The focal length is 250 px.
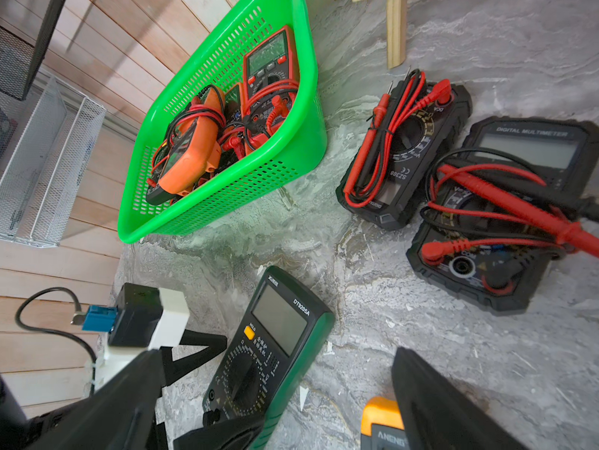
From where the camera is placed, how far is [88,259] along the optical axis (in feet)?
1.928

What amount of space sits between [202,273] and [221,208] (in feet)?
0.365

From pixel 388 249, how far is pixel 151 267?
0.466m

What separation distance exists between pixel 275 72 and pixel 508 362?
13.35 inches

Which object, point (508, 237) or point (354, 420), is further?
point (354, 420)

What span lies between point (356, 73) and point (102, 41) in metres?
0.547

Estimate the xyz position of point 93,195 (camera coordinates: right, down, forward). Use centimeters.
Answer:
(-53.5, -7.1, 60.7)

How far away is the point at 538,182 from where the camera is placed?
154mm

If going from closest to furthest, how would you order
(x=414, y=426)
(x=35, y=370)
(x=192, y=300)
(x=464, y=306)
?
(x=414, y=426), (x=464, y=306), (x=192, y=300), (x=35, y=370)

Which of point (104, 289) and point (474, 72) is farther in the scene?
point (104, 289)

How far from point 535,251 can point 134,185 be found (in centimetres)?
50.0

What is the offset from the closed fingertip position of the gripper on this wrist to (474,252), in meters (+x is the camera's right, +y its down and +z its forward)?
(0.116, -0.034, 0.072)

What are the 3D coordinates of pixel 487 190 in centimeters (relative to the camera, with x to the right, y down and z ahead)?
(11.5, -2.0, 16.5)

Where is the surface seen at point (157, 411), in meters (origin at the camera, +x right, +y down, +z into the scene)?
(-0.208, 0.253, 0.352)

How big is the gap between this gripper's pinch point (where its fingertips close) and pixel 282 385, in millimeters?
145

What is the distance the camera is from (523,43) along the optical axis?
220mm

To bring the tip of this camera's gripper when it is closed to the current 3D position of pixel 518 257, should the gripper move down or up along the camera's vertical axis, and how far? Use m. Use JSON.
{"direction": "up", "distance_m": 0.034}

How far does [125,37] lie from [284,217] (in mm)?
506

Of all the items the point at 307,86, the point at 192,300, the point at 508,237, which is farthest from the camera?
the point at 192,300

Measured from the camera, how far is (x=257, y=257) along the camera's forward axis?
0.328 meters

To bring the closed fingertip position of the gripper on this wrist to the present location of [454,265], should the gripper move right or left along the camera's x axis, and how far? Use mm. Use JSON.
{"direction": "right", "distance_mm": 106}

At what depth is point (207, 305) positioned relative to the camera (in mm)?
359

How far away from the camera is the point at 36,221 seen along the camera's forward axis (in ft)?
1.480

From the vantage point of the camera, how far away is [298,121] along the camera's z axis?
0.215 m

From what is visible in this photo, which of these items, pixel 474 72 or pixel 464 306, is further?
pixel 474 72

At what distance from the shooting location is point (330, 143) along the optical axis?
0.309 metres

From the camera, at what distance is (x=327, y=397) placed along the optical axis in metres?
0.228
